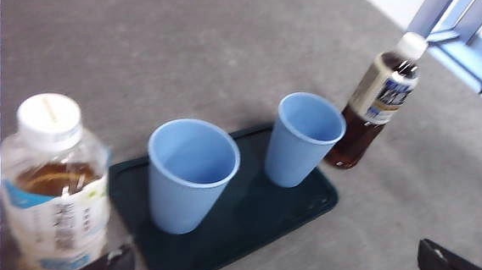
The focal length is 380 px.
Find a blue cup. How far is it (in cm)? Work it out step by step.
Pixel: (193, 155)
Opposite edges: (192, 120), (196, 226)
Size in the image = √((196 − 192)² + (226 − 120)²) = 106 px
Real size ≈ 11.5 cm
Depth = focal length × real size / size in the image = 380 × 11.5 / 106 = 41.2 cm
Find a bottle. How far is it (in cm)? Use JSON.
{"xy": [391, 77], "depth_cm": 45.5}
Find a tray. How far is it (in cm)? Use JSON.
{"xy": [255, 211], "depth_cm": 47.3}
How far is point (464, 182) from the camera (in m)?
0.665
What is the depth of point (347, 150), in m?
0.553
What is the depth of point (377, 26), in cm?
95.4
